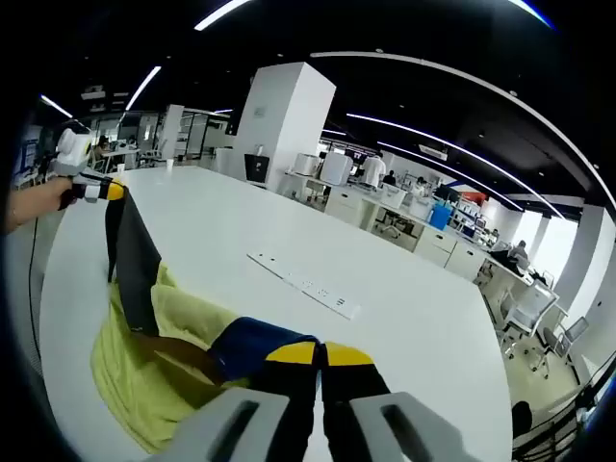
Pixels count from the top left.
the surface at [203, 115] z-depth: 4.52 m.
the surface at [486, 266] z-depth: 3.08 m.
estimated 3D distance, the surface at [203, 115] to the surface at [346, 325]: 6.91 m.
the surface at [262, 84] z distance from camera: 2.21 m.
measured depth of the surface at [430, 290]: 0.58 m.
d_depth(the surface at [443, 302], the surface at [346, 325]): 0.16 m.
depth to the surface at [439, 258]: 1.85 m.
